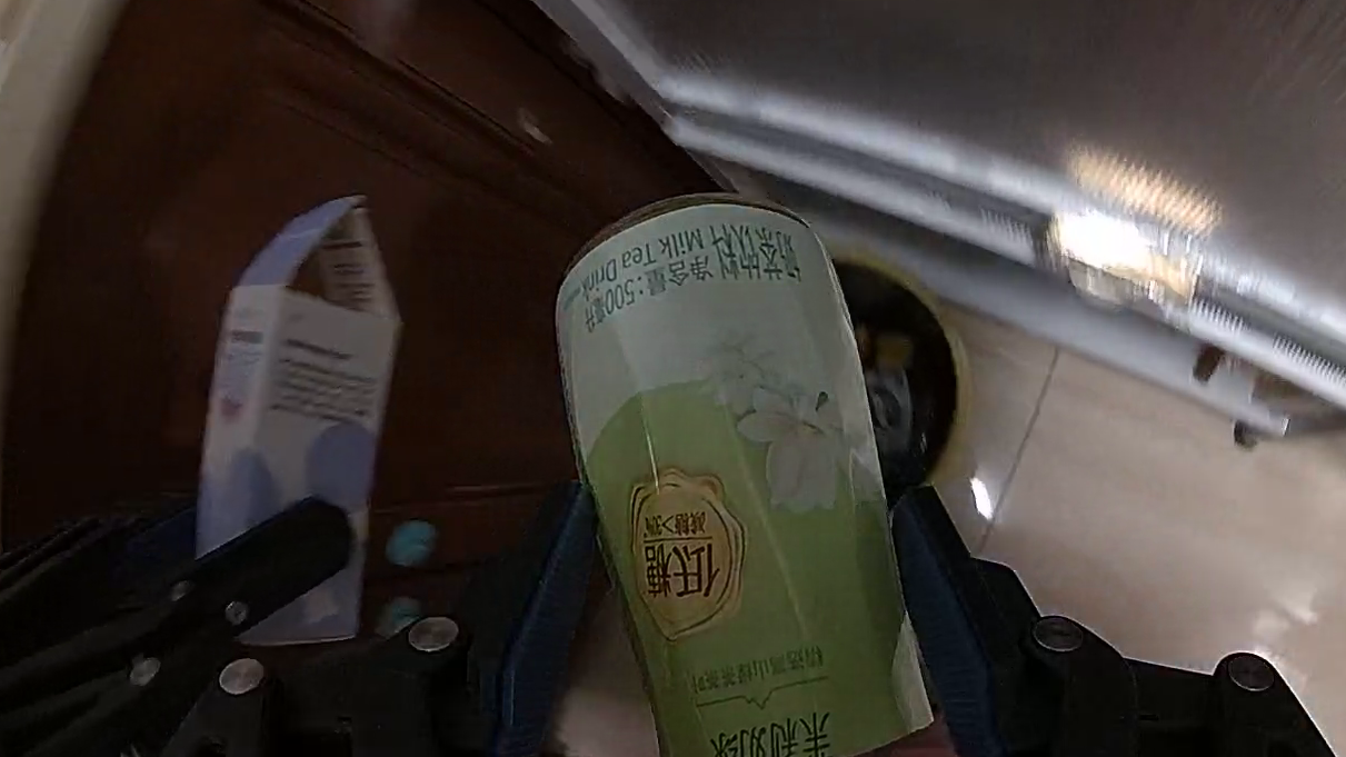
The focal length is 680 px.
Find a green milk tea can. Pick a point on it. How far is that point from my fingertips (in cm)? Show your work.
Where the fingertips would meet: at (745, 521), depth ≈ 12.9 cm
Green milk tea can: at (747, 476), depth ≈ 11.5 cm
Forward = object depth − fingertip depth = 11.5 − 12.9 = -1.4 cm
Right of the fingertips ≈ 0.0 cm
Down from the fingertips ≈ -1.2 cm
Distance = √(forward² + right² + down²) = √((-1.4)² + 0.0² + (-1.2)²) = 1.8 cm
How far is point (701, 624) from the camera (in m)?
0.108
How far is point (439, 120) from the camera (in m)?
0.331
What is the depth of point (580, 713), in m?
0.773
